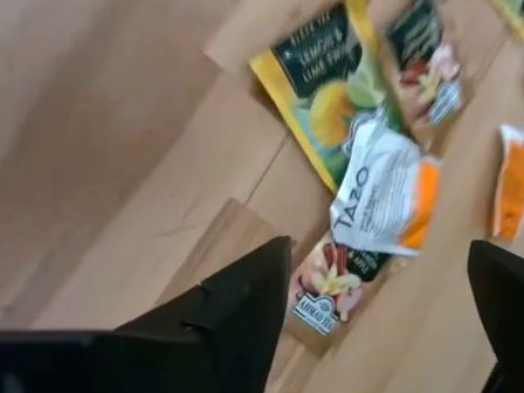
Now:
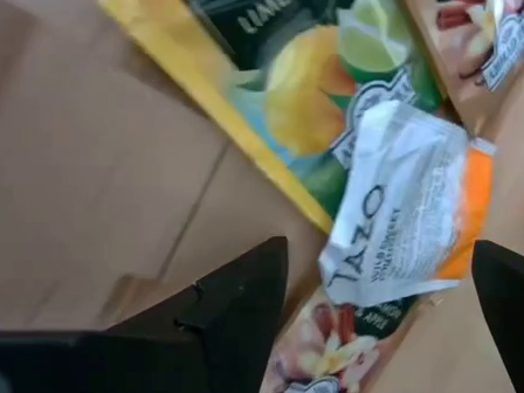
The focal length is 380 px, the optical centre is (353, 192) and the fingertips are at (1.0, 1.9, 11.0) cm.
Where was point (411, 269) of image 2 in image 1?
[383, 228]
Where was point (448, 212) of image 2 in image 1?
[408, 196]
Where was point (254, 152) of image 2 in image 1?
[301, 141]
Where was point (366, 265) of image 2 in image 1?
[357, 217]
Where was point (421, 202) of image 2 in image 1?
[391, 186]
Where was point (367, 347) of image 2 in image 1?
[354, 284]
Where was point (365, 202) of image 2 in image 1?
[357, 176]
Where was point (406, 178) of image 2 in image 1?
[381, 167]
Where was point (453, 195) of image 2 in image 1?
[411, 186]
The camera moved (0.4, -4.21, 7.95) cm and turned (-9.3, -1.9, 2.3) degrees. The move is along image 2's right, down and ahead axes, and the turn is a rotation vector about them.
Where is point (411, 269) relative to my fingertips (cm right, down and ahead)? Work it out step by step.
Same point in image 1: (383, 228)
Lens distortion: small
Without the rotation = (383, 228) rotated by (9.3, 1.9, -2.3) degrees = (396, 165)
Disparity in y = 165 - 269 = -104 px
Pixels from centre = 165 - 192 = -27 px
Depth = (focal length * move down - pixels from centre * move ahead) / disparity = (380 * (-4.21) - (-27) * 7.95) / (-104) = (-1599.8 - (-214.65)) / (-104) = -1385.15 / (-104) = 13.3 cm
Right of the camera = (x - centre x) * depth / focal length = (411 - 353) * 13.3 / 380 = 2.0 cm
Down from the camera = (y - centre y) * depth / focal length = (269 - 192) * 13.3 / 380 = 2.7 cm
Offset = (right, down, depth) - fingertips = (2.0, 2.7, 13.3) - (1.0, 1.9, 11.0) = (1.0, 0.8, 2.3) cm
Between the fingers? no
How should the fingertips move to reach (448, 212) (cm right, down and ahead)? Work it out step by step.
Same point in image 1: (408, 196)
Lens distortion: small
Without the rotation = (408, 196) rotated by (9.3, 1.9, -2.3) degrees = (421, 131)
Disparity in y = 131 - 212 = -81 px
Pixels from centre = 131 - 192 = -61 px
Depth = (focal length * move down - pixels from centre * move ahead) / disparity = (380 * (-4.21) - (-61) * 7.95) / (-81) = (-1599.8 - (-484.95)) / (-81) = -1114.85 / (-81) = 13.8 cm
Right of the camera = (x - centre x) * depth / focal length = (448 - 353) * 13.8 / 380 = 3.5 cm
Down from the camera = (y - centre y) * depth / focal length = (212 - 192) * 13.8 / 380 = 0.7 cm
Offset = (right, down, depth) - fingertips = (3.5, 0.7, 13.8) - (1.0, 1.9, 11.0) = (2.5, -1.2, 2.8) cm
Between the fingers? no
